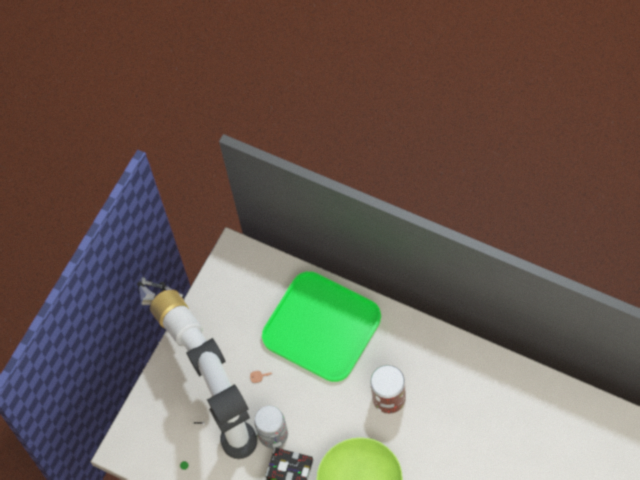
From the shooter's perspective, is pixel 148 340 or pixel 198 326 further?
pixel 148 340

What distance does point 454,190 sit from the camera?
4.714 meters

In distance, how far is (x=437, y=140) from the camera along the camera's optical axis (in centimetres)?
478.4

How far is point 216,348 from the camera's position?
11.842ft

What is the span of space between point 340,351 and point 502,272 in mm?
431

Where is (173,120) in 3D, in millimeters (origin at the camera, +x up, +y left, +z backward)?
(340, 416, -4870)

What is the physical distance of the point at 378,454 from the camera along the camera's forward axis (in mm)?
3655

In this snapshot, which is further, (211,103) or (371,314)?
(211,103)

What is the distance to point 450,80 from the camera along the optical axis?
4864mm

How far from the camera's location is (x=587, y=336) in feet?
11.999

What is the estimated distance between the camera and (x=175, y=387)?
3.774 m

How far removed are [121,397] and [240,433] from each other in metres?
0.782

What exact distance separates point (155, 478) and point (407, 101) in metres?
1.587

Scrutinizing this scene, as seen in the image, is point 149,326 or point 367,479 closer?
point 367,479

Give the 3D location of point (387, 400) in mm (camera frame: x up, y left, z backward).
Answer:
(-340, -143, -3633)

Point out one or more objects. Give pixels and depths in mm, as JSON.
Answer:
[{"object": "can", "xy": [388, 389], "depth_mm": 3621}, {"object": "jar", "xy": [271, 426], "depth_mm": 3609}]

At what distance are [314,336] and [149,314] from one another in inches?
24.21

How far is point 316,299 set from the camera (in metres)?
3.838
